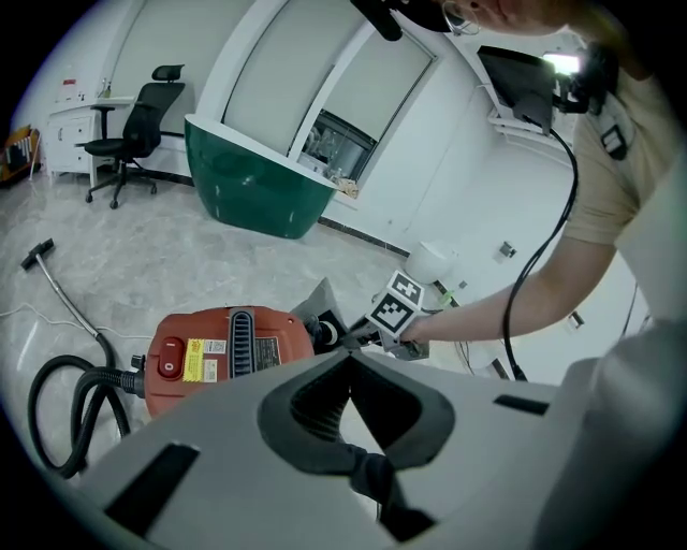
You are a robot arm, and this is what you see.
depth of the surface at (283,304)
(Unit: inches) 31.7in
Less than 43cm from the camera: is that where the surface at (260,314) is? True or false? True
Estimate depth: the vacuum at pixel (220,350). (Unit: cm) 17.3cm
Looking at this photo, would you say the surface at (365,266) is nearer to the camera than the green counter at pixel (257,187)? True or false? False
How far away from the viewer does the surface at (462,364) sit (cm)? 114.0cm
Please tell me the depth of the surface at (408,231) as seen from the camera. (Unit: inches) 91.4in
